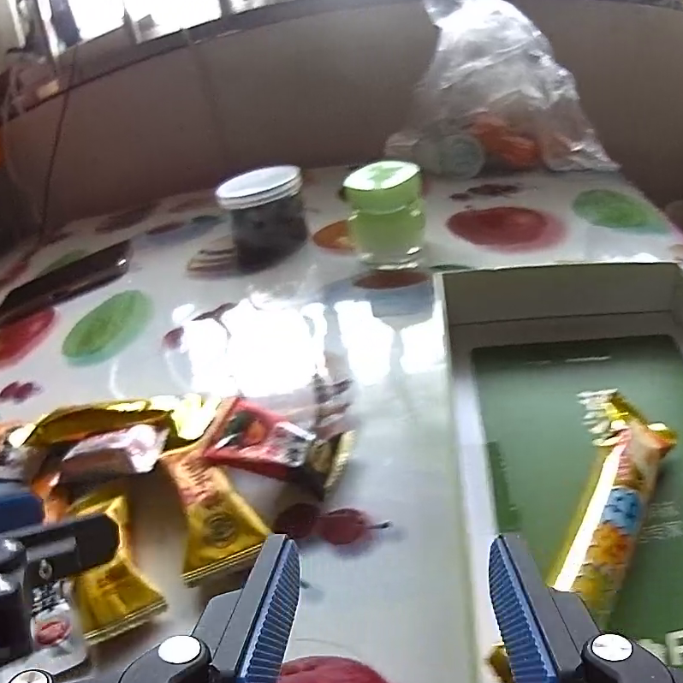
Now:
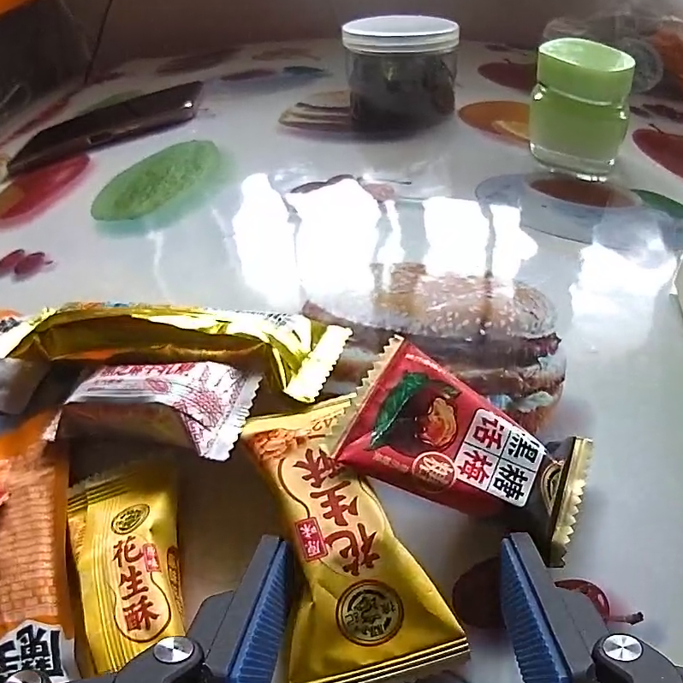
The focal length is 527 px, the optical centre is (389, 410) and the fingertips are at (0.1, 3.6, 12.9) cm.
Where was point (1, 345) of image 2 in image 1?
[15, 439]
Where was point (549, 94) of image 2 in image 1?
[359, 213]
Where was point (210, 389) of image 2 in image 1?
[141, 438]
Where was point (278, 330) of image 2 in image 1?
[179, 403]
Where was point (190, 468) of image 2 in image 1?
[135, 487]
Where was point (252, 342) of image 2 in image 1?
[161, 412]
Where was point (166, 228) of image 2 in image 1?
[115, 357]
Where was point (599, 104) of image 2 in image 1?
[394, 211]
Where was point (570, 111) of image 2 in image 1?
[376, 221]
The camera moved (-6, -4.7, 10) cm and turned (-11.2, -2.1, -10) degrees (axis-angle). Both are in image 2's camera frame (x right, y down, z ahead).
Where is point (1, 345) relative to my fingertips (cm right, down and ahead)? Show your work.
Match in image 1: (15, 439)
Lens distortion: significant, but it mostly cancels in the depth
Without the rotation = (15, 439) rotated by (11.2, 2.1, 10) degrees = (46, 273)
Disparity in y = 273 − 345 = -72 px
Pixels from centre = 273 − 410 = -137 px
Depth = (focal length × move down − pixels from centre × move ahead) ÷ disparity = (527 × (-4.7) − (-137) × 10) ÷ (-72) = (-2476.9 − (-1370)) ÷ (-72) = -1106.9 ÷ (-72) = 15.4 cm
Right of the camera ≈ -14.2 cm
Down from the camera ≈ -2.4 cm
From the fingertips = (right, down, depth) − fingertips = (-14.2, -2.4, 15.4) − (0.1, 3.6, 12.9) = (-14.3, -6.0, 2.5) cm
Between the fingers? no
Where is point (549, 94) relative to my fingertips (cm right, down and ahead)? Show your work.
Match in image 1: (359, 213)
Lens distortion: too large to triangulate
Depth by eye ≈ 22.3 cm
Right of the camera ≈ 8.1 cm
Down from the camera ≈ -16.0 cm
From the fingertips = (right, down, depth) − fingertips = (8.1, -16.0, 22.3) − (0.1, 3.6, 12.9) = (8.0, -19.6, 9.4) cm
Between the fingers? no
